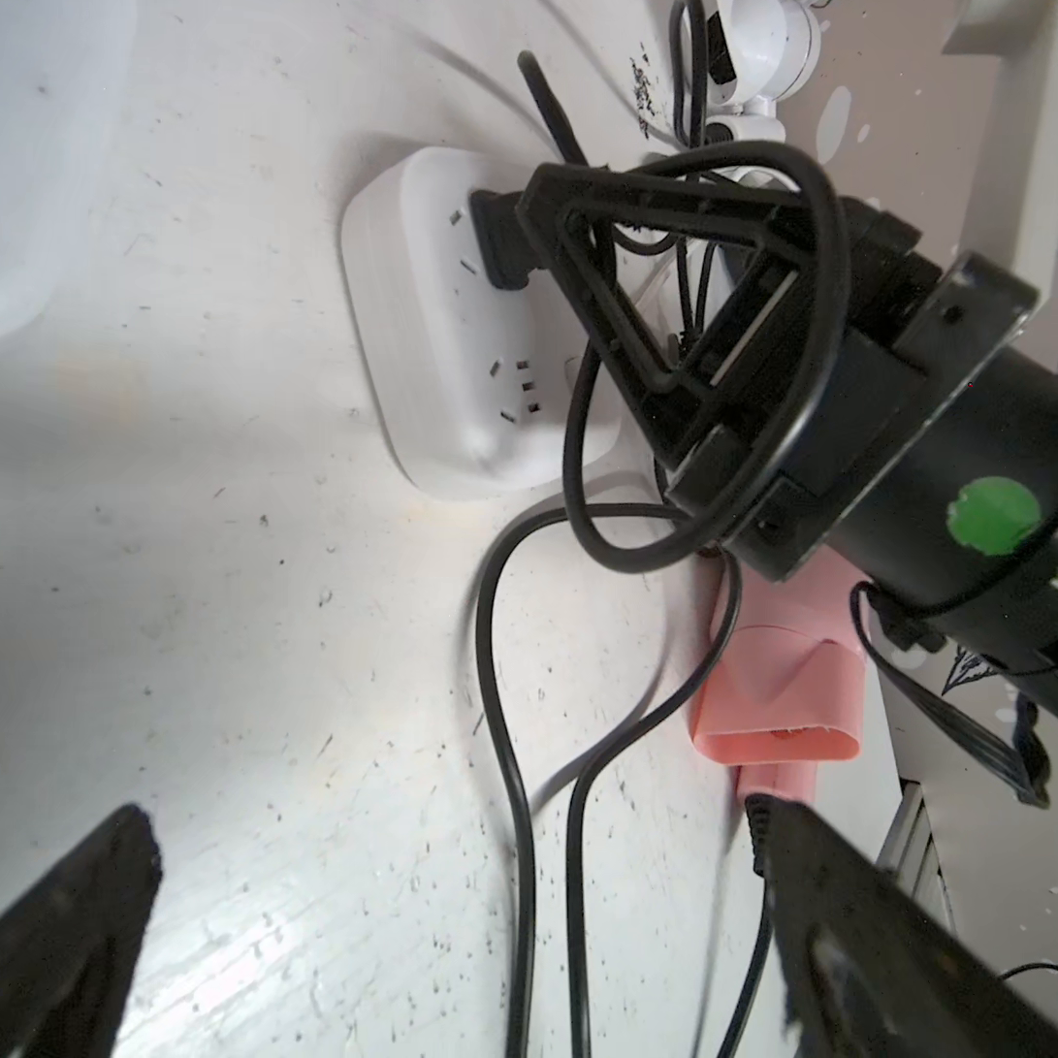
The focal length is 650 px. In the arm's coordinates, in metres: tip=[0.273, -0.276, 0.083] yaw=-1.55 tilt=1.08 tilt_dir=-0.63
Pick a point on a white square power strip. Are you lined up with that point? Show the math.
White square power strip: at (470, 352)
Going straight down, the gripper lands at: (215, 787)
Offset right in the image: about 0.046 m
Offset up in the image: about 0.102 m
Image right, in the arm's axes = (cos(yaw), sin(yaw)) = (cos(-1.55), sin(-1.55)) = (0.021, -1.000)
Image up, in the arm's axes = (-sin(yaw), cos(yaw)) = (1.000, 0.021)
Move = offset right * image right + offset up * image up = 0.046 * (0.021, -1.000) + 0.102 * (1.000, 0.021) = (0.103, -0.044) m
New position = tip + move = (0.273, -0.276) + (0.103, -0.044) = (0.376, -0.320) m
Length of the move = sqrt(0.103^2 + (-0.044)^2) = 0.112 m
Lined up (within 0.02 m)? 0.112 >= 0.02, so no
